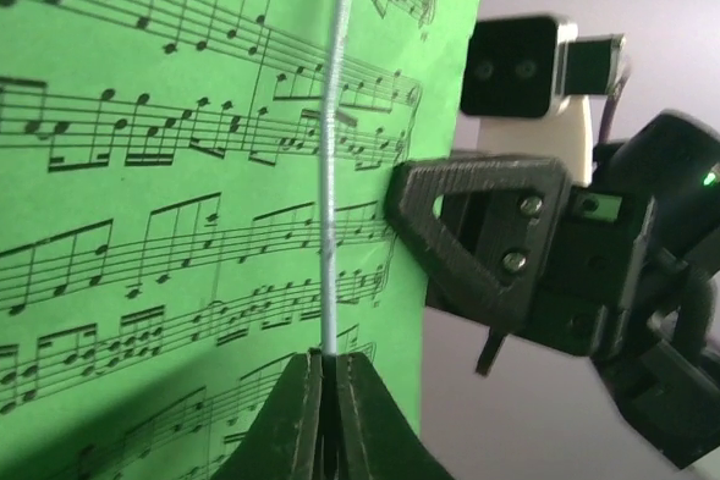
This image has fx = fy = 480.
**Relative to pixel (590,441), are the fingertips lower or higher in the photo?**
In the photo, the fingertips appear higher than pixel (590,441).

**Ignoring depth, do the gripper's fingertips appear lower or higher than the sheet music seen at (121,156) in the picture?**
The gripper's fingertips are lower in the picture.

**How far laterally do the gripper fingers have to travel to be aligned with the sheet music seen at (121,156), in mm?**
About 32 mm to the left.

